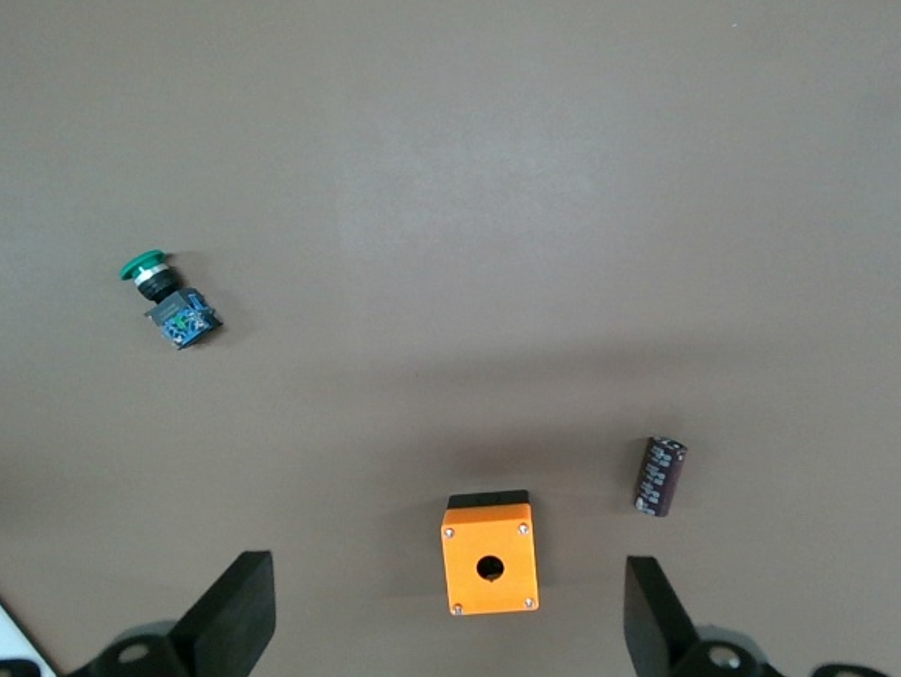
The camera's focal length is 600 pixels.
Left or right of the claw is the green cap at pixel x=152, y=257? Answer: left
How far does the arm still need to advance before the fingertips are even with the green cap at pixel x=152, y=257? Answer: 33.1 centimeters.
